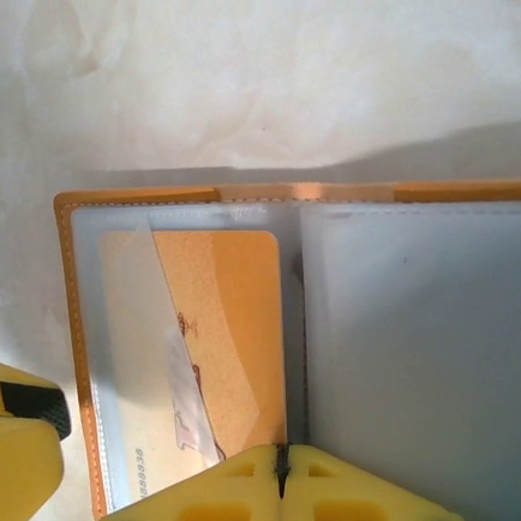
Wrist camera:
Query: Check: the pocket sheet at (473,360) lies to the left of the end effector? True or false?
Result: False.
